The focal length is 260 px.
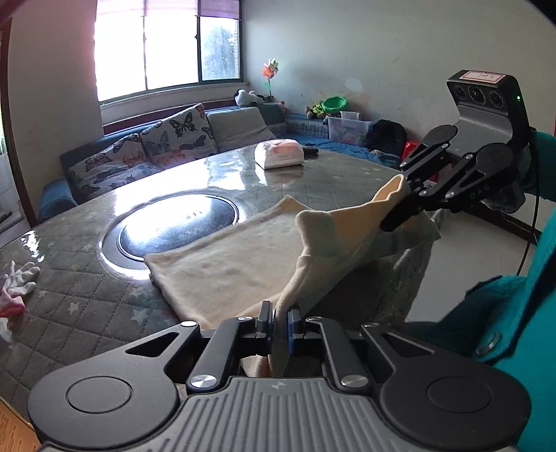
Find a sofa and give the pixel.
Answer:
(156, 146)

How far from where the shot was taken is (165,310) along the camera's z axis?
27.2 cm

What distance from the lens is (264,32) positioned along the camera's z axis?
2.223 m

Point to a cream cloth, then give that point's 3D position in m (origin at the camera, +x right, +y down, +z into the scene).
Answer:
[236,264], at (-0.057, 0.027, 0.342)

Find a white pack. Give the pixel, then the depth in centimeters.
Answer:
(279, 158), 66.2 centimeters

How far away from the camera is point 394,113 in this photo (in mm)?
1909

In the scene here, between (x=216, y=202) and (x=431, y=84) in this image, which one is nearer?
(x=216, y=202)

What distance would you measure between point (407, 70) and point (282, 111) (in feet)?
4.809

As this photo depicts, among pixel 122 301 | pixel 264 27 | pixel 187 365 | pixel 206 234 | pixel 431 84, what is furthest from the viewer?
pixel 264 27

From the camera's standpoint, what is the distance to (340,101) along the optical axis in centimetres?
216.0

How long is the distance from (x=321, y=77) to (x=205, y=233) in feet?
8.168

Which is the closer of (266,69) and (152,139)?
(152,139)

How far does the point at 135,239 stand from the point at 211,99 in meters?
2.741

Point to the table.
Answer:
(70, 313)

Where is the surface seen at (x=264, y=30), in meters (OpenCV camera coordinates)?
(-0.166, -2.480, 2.200)

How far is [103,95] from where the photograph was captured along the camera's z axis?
6.090 ft

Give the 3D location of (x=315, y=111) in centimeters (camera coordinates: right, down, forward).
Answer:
(37.5, -138.2, 239.7)

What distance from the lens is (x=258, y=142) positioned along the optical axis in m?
2.258

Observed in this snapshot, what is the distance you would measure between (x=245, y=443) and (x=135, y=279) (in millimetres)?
337

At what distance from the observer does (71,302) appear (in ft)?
0.873

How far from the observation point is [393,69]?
1701 millimetres
